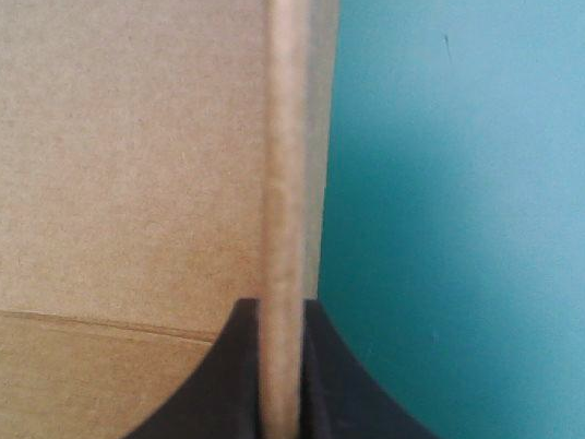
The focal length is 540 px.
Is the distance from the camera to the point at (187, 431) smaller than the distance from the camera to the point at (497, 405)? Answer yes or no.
yes
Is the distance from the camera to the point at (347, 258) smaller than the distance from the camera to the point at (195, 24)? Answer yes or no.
no
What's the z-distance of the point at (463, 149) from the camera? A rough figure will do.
13 inches
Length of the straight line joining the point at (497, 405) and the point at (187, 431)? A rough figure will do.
11 inches
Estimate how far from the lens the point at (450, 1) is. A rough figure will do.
13 inches
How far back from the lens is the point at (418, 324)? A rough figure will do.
13 inches
